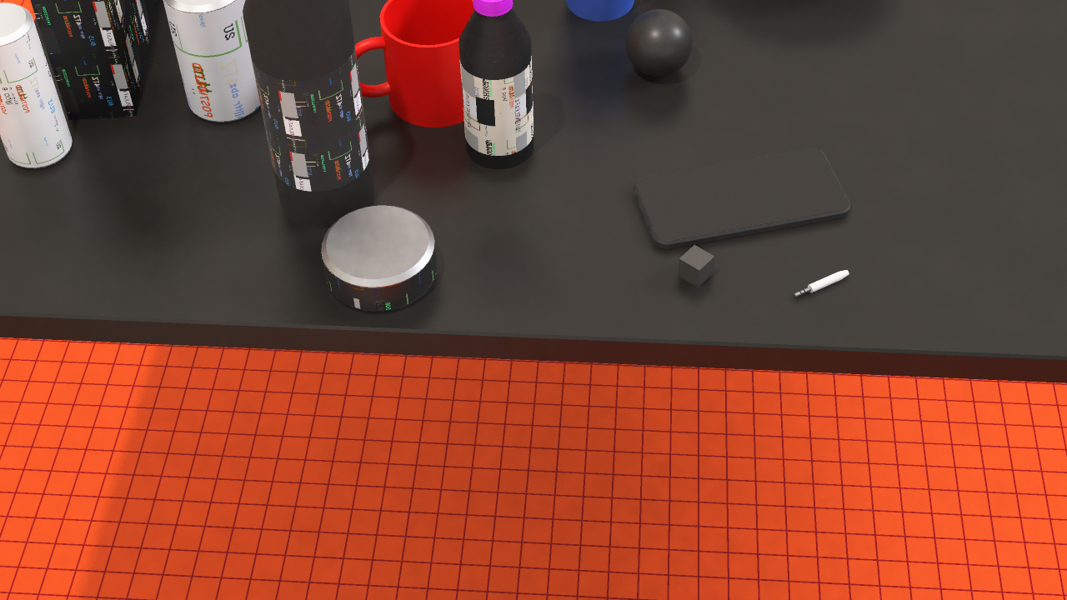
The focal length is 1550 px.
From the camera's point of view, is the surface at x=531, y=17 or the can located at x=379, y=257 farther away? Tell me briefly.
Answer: It would be the surface at x=531, y=17.
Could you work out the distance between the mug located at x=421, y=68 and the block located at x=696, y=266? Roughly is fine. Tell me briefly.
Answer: It comes to 282 millimeters.
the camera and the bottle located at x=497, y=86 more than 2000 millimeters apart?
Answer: no
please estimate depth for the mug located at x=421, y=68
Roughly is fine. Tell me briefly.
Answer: It's roughly 1249 millimeters from the lens.
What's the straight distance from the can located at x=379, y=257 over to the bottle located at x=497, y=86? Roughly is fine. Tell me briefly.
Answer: Approximately 166 millimeters.
